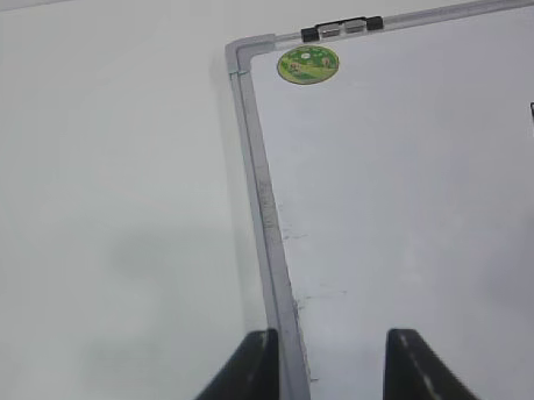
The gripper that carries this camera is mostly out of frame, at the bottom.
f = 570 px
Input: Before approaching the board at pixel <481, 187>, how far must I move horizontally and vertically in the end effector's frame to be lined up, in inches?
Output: right by 4.2, down by 1.8
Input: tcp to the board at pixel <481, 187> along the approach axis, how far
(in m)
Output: 0.281
